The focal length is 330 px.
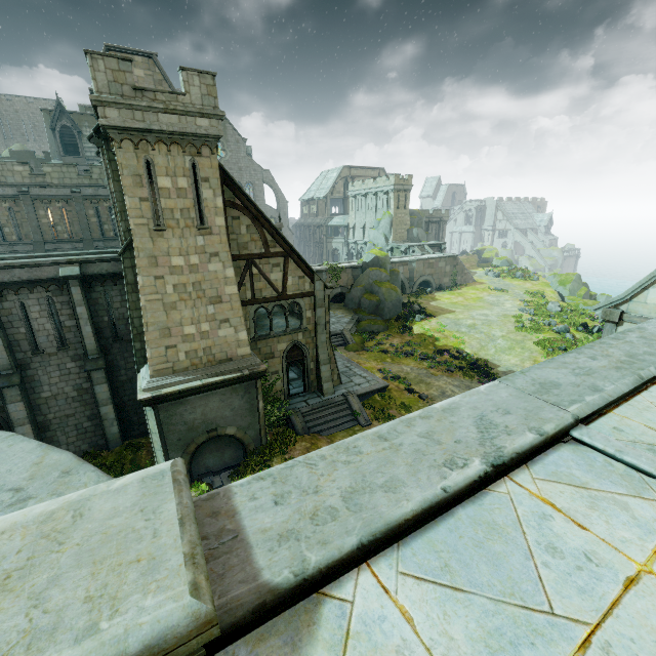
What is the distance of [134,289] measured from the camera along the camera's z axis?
1420cm

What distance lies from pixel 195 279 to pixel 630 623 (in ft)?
47.7

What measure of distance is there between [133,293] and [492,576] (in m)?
15.9

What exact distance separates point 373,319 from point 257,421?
2280 centimetres

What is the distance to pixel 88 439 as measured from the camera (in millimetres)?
17109

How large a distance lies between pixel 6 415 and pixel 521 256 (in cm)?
9149

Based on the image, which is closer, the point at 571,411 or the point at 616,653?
the point at 616,653

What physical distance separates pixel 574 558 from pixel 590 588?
5.8 inches

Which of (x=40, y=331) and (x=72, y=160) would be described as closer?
(x=40, y=331)

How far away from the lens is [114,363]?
17016mm

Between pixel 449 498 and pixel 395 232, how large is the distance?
5785 centimetres

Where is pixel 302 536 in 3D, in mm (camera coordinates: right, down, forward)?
(-126, 1045, 1644)

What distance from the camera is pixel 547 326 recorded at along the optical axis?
3209 cm

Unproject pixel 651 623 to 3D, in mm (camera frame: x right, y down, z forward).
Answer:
(1376, 1258, 1396)

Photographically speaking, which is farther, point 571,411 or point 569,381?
point 569,381

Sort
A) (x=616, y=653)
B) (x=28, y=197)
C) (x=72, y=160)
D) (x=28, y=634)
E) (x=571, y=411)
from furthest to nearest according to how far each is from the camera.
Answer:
(x=72, y=160), (x=28, y=197), (x=571, y=411), (x=616, y=653), (x=28, y=634)

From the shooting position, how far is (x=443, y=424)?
249cm

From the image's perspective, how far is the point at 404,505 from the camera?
5.92 ft

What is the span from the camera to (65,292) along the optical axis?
15297 millimetres

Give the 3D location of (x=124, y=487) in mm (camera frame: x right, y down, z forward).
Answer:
(-1036, 812, 1671)

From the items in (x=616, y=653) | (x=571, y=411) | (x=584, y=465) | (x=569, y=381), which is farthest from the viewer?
(x=569, y=381)

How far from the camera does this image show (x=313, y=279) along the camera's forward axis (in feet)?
62.3

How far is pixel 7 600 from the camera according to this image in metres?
1.18
